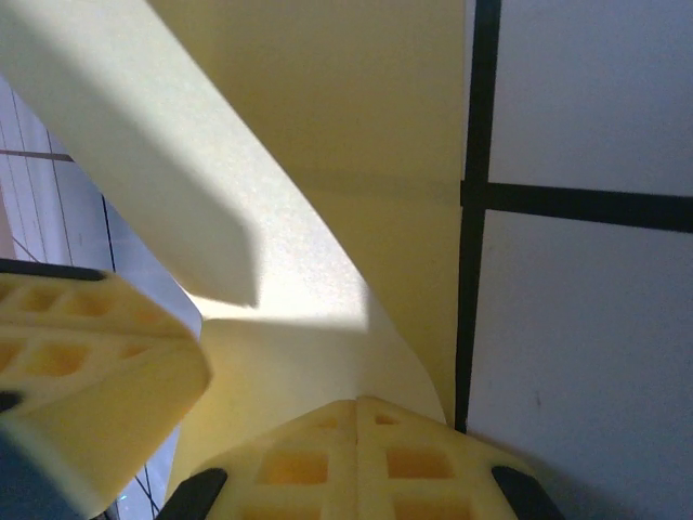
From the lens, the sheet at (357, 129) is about 78 millimetres away.
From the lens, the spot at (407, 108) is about 70 millimetres away.
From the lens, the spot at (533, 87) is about 56 millimetres away.
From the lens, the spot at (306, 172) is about 90 millimetres away.
